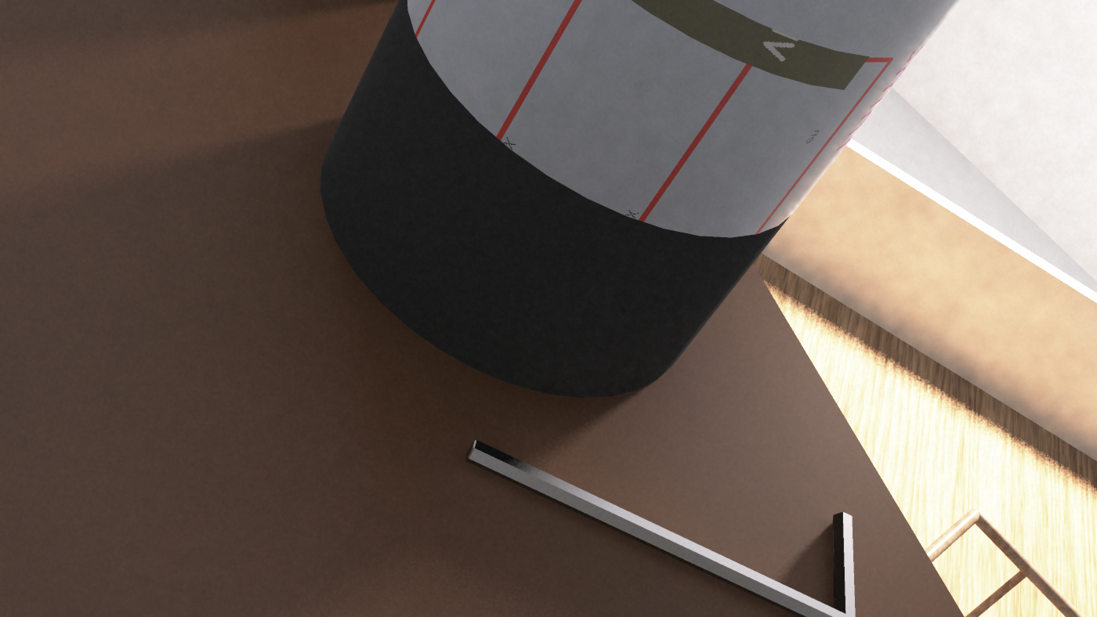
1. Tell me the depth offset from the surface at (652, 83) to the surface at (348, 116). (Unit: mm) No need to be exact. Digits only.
46
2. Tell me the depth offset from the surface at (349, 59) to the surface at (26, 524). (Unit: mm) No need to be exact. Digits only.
-103
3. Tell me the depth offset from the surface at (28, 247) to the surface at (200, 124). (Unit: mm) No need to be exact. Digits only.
37
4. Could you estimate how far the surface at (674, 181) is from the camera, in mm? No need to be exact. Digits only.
202
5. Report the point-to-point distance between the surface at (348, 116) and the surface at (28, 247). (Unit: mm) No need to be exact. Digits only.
60
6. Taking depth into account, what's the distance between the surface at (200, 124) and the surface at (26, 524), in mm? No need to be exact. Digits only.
90
